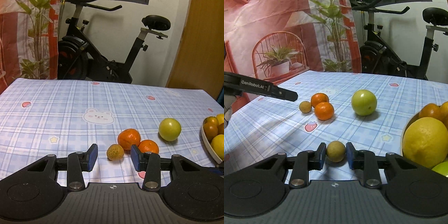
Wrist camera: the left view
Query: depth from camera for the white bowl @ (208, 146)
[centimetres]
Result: 20.8 cm
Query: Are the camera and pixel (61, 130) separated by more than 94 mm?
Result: Yes
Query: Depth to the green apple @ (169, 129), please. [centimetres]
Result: 22.0 cm
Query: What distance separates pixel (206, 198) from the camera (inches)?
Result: 1.4 in
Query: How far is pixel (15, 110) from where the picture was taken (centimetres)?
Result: 25.7 cm
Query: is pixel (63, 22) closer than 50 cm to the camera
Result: No
